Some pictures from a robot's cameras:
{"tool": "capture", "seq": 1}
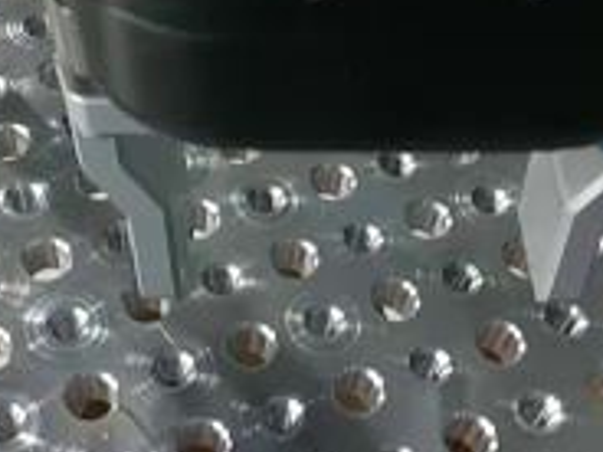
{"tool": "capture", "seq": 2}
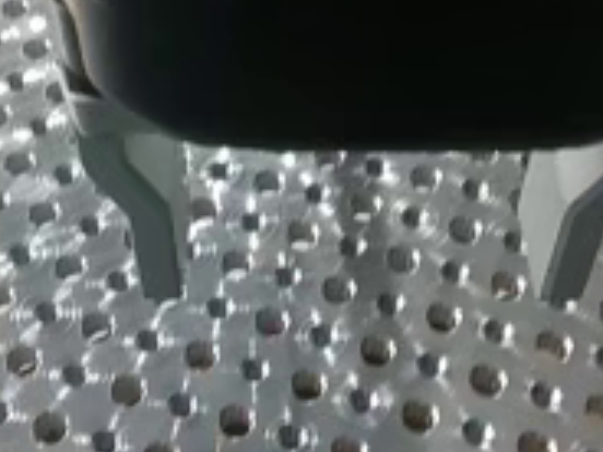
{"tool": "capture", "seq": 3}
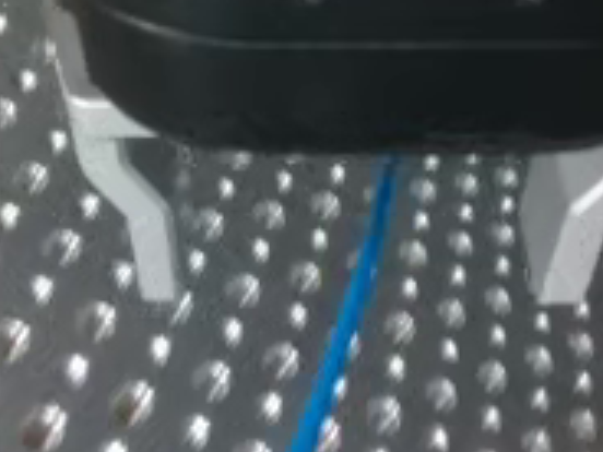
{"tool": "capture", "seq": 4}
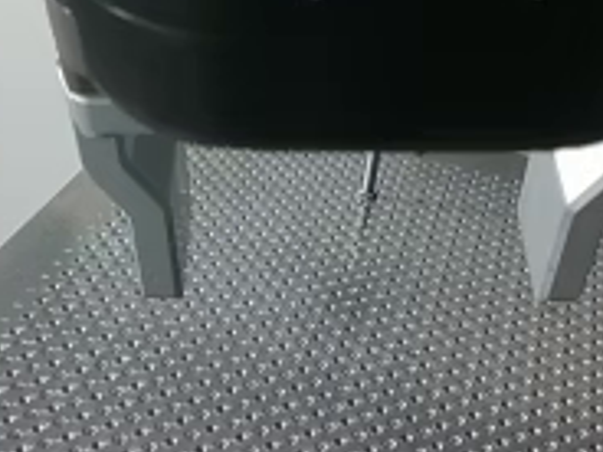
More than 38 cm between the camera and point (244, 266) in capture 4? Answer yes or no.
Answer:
yes
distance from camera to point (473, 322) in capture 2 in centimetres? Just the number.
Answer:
25.8
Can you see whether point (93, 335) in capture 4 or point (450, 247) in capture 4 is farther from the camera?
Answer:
point (450, 247) in capture 4
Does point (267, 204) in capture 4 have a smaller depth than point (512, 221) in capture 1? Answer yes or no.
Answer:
no
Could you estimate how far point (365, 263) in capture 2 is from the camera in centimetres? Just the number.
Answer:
26.7
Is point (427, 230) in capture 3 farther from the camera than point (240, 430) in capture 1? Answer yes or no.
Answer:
yes
